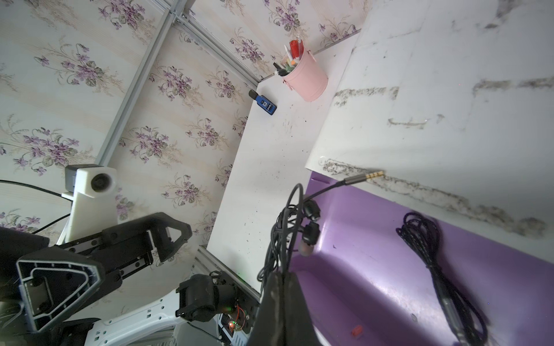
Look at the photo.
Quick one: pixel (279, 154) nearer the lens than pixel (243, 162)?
Yes.
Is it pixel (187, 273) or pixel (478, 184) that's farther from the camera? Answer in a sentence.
Of the two, pixel (187, 273) and pixel (478, 184), the farther is pixel (187, 273).
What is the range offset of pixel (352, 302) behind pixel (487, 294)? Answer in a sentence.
Pixel (352, 302) is more remote from the camera than pixel (487, 294) by 6.9 cm.
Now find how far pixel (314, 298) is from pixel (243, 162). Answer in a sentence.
Pixel (314, 298) lies at a distance from pixel (243, 162) of about 59.2 cm.
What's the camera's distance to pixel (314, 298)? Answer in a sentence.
Pixel (314, 298) sits 20.6 cm from the camera.
